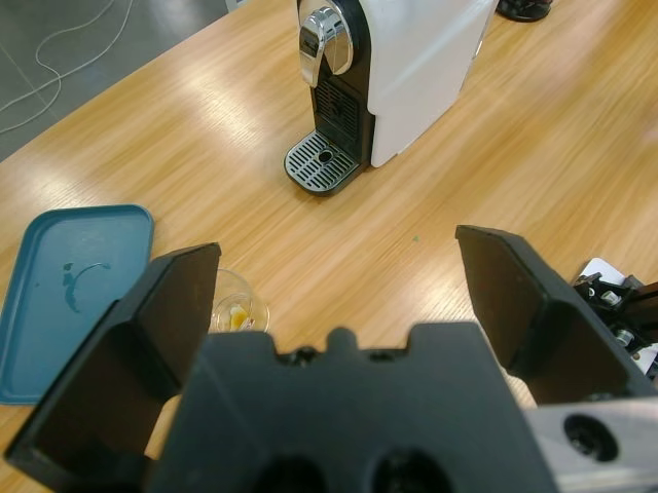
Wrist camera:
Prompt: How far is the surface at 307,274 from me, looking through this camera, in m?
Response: It's roughly 0.372 m from the lens.

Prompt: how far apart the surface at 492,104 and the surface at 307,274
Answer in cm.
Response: roughly 37.8 cm

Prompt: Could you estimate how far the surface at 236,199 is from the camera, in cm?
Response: 40.9 cm or so.

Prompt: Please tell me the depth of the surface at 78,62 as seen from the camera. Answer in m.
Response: Somewhere near 1.546 m.

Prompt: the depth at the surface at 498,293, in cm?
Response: Roughly 9.1 cm.

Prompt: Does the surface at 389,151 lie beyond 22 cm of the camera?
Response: yes

